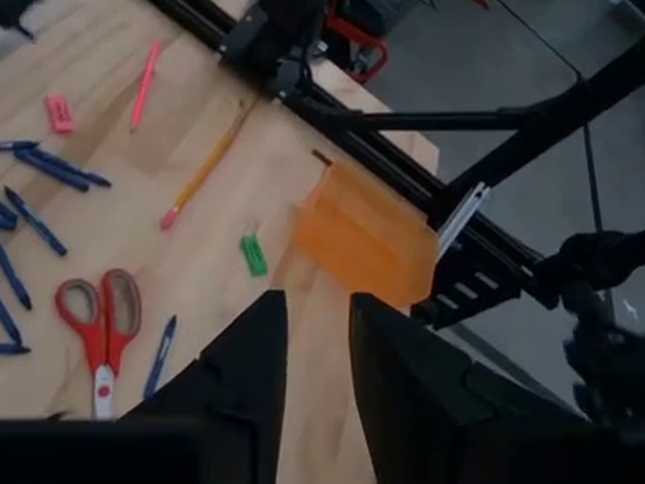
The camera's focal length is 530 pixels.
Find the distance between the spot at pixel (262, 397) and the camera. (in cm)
6.8 cm

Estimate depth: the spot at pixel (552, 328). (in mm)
2656 mm

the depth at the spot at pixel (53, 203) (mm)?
509 mm

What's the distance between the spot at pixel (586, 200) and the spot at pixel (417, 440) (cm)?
401.7 cm

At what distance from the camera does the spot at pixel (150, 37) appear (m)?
0.705 m

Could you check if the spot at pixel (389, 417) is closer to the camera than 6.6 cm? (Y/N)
N

